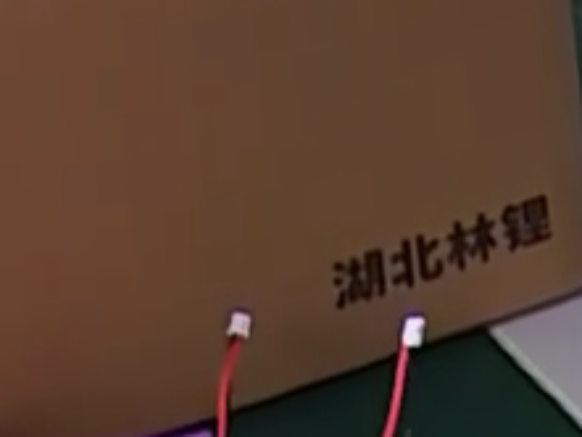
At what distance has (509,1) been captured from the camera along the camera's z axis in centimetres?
51.8

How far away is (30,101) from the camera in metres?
0.472

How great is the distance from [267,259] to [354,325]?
0.080 metres

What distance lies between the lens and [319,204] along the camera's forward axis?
0.570m

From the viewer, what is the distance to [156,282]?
0.581 metres

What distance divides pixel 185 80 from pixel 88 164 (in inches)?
2.07

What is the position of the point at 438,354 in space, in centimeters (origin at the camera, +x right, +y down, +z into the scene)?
(4.9, 4.5, 52.4)

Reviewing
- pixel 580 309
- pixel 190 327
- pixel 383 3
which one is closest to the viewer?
pixel 383 3

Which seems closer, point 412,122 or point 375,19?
point 375,19

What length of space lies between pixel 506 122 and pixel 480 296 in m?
0.070

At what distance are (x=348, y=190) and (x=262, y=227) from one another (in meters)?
0.034

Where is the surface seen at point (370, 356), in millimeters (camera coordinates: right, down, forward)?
(26, 45, 520)

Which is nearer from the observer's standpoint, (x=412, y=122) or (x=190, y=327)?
(x=412, y=122)

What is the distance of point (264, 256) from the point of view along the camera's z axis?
0.582 metres

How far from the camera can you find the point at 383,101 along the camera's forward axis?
53.1cm

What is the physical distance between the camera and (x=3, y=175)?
0.503 meters

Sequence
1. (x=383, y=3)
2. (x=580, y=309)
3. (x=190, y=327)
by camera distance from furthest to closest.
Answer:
(x=190, y=327) > (x=580, y=309) > (x=383, y=3)

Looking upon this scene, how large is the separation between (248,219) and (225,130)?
2.28 inches

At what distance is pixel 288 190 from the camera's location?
0.559 m

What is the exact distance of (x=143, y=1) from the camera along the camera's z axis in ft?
1.439

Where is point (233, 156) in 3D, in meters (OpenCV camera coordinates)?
(-0.019, -0.021, 0.532)

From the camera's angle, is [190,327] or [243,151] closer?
[243,151]
